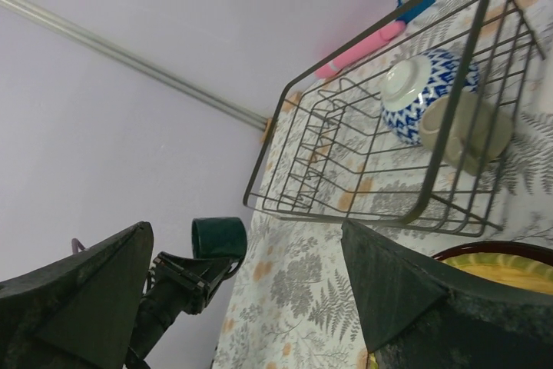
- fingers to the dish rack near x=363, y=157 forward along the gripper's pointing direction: 29.2 cm
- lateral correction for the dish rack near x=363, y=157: Right
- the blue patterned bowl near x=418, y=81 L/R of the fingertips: Right
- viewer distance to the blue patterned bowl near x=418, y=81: 35.8 cm
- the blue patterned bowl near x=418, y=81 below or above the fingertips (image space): Above
